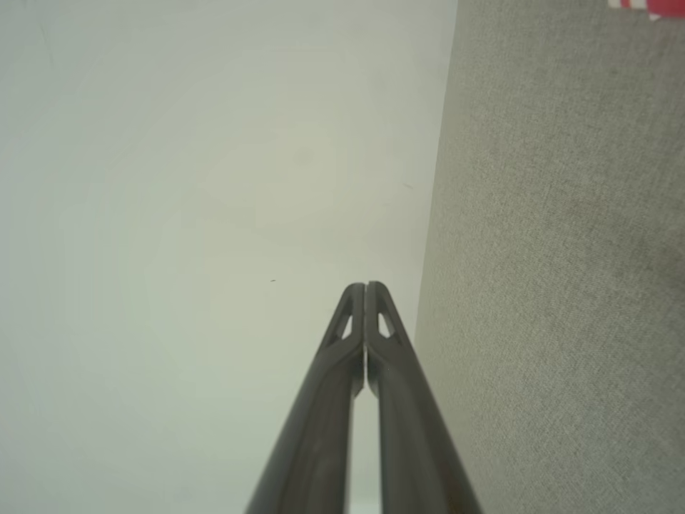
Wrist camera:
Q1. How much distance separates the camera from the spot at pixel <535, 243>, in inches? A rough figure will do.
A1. 8 inches.

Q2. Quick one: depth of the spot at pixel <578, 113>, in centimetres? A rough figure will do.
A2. 17 centimetres.

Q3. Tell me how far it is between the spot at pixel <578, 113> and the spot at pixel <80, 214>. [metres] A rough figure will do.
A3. 0.63 metres.

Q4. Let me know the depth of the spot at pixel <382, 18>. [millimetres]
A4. 483 millimetres.

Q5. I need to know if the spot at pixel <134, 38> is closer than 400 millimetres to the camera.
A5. No.

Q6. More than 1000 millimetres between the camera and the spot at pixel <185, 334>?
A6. No.

